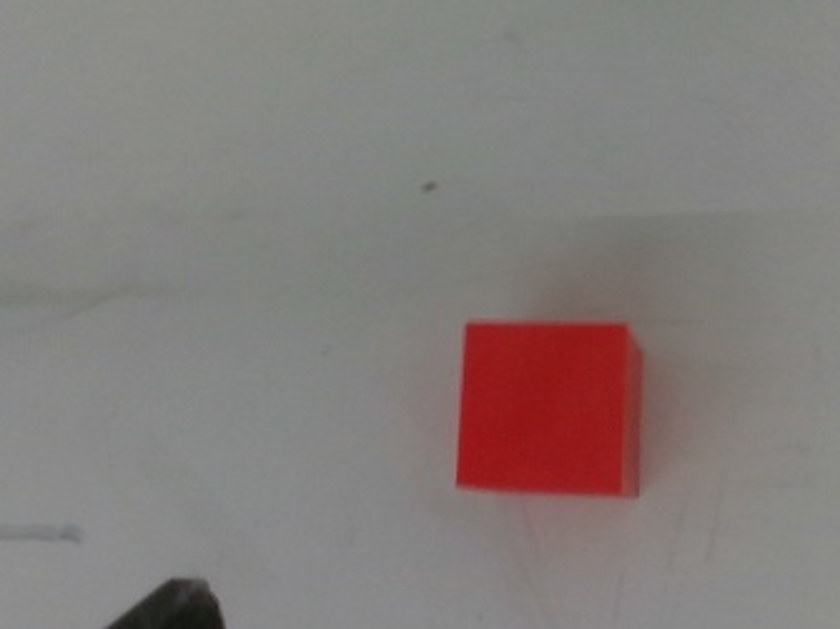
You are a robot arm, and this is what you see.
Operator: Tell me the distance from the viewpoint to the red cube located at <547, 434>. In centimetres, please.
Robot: The depth is 33.1 cm.
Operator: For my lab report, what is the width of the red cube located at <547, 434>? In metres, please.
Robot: Maybe 0.052 m.
